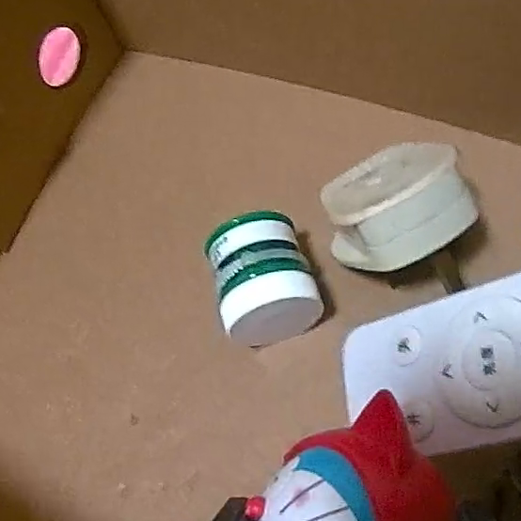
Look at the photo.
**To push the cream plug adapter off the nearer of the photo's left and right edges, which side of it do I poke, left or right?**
left

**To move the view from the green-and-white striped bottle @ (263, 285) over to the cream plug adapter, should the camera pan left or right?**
right

